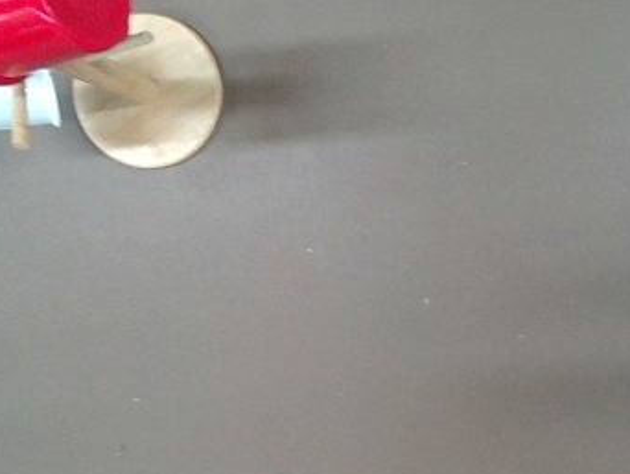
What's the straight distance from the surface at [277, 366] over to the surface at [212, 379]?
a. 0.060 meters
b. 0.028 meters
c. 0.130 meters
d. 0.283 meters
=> a. 0.060 meters
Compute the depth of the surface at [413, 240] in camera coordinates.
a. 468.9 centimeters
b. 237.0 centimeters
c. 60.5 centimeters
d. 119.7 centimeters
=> c. 60.5 centimeters
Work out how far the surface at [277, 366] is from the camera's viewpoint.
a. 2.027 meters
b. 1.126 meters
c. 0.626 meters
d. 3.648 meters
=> c. 0.626 meters
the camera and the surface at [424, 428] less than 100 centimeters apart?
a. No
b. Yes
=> b. Yes
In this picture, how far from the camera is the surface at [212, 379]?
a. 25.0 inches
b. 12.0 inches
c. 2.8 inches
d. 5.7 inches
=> a. 25.0 inches
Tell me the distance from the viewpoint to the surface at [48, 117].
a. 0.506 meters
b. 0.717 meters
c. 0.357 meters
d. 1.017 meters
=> a. 0.506 meters
